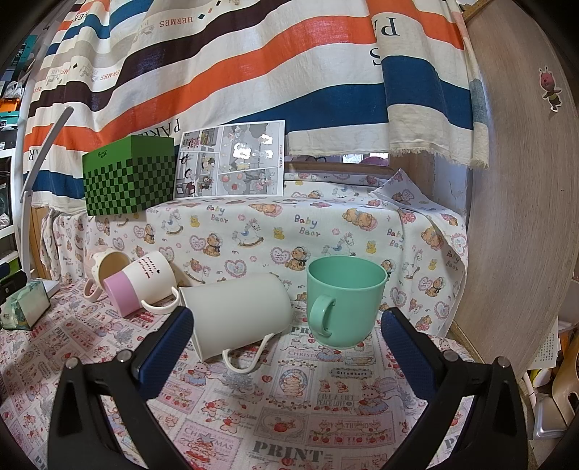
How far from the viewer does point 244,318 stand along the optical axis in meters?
0.213

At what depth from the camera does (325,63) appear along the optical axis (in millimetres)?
249

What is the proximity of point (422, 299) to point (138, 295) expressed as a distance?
438 mm

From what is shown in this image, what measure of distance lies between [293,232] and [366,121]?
0.194 m

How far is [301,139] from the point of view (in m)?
0.357

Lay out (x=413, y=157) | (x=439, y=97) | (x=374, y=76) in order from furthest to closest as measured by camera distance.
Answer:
1. (x=413, y=157)
2. (x=374, y=76)
3. (x=439, y=97)

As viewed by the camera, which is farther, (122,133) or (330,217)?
(122,133)

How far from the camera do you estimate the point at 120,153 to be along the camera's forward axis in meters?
0.270

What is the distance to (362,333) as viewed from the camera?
0.223 meters

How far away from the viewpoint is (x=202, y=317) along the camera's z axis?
189 mm

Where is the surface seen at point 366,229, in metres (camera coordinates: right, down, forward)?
(0.106, -0.019, 0.290)

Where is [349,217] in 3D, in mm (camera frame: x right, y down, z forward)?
(81, -35, 288)

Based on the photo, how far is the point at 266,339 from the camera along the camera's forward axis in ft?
0.755

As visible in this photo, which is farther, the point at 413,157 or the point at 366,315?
the point at 413,157

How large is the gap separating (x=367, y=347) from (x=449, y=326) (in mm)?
171

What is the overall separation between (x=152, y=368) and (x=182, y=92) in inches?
20.84

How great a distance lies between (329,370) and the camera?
203 millimetres

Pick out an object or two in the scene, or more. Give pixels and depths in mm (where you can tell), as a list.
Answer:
- wooden panel (521, 180)
- mint green mug (344, 300): 203 mm
